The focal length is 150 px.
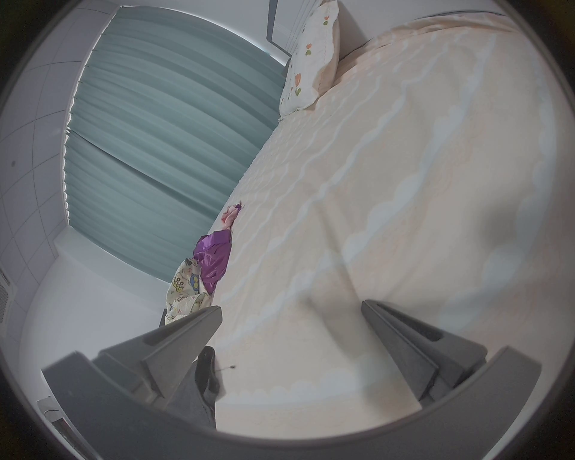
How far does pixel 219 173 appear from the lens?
1.385 m

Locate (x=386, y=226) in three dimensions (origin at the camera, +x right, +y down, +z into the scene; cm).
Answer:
(6.3, -0.2, 8.8)

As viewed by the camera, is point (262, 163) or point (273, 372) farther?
point (262, 163)

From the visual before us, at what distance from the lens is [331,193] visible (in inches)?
5.85

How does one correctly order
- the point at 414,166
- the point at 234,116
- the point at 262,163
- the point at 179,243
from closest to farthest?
the point at 414,166
the point at 262,163
the point at 234,116
the point at 179,243

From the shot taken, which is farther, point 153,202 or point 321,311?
point 153,202

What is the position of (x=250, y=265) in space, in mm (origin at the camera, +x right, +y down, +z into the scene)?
(-56, 53, 227)

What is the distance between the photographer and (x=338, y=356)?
72 mm

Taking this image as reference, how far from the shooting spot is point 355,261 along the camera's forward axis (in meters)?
0.096

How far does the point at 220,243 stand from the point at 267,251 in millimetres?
225

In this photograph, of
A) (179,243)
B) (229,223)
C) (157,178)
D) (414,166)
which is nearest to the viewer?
(414,166)

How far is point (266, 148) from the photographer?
0.728 metres

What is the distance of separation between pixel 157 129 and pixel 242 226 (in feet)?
5.118

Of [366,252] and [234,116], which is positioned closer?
[366,252]

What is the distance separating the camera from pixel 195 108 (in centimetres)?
99.9

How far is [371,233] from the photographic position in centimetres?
9.5

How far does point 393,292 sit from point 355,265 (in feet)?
0.100

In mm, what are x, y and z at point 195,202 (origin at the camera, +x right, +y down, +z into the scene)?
(-987, -301, 1510)

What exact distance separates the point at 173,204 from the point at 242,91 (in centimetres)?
131.3

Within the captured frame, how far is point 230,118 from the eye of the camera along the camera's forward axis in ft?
3.667

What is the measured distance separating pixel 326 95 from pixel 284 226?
39.2cm

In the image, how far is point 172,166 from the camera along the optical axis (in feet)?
4.073

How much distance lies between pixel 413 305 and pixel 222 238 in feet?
1.326
